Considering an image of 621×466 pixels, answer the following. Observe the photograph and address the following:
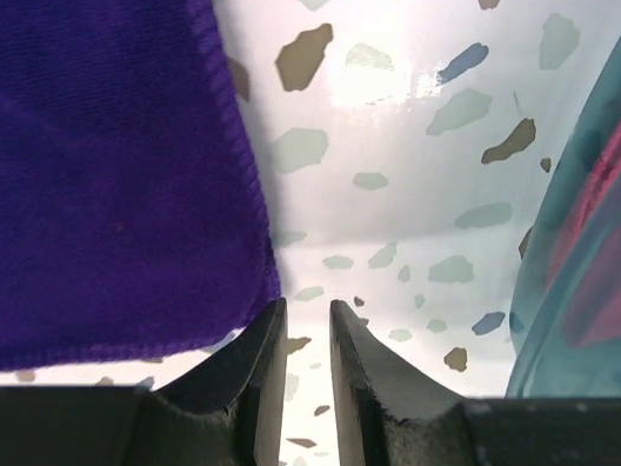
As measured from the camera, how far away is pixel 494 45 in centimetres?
13.3

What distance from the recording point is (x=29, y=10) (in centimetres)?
11.4

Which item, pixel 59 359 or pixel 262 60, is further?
pixel 59 359

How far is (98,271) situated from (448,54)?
0.133m

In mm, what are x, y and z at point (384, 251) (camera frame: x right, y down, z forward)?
(28, 7, 174)

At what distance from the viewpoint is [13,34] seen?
0.387 feet

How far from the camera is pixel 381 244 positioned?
17.2cm

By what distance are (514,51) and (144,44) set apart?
0.338 ft

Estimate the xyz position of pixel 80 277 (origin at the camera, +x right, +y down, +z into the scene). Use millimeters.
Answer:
(-81, 16, 161)

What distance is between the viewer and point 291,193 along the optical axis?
0.156 metres

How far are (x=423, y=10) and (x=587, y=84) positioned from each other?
0.193 ft

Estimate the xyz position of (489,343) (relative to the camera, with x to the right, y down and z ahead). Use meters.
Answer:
(0.084, 0.051, 0.212)

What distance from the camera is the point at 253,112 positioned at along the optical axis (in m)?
0.139

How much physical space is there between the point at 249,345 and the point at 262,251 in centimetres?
6.4

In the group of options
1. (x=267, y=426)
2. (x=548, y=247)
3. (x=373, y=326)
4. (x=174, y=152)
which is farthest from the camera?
(x=373, y=326)

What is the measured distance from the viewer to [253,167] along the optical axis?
0.482 ft

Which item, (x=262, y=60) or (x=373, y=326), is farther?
(x=373, y=326)

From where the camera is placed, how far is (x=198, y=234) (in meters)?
0.156

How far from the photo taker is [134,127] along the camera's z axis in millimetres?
134

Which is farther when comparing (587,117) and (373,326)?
(373,326)

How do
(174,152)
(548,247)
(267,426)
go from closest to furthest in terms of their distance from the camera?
1. (267,426)
2. (174,152)
3. (548,247)

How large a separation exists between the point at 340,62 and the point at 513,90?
0.054 meters

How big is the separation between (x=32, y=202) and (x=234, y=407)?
0.113 metres
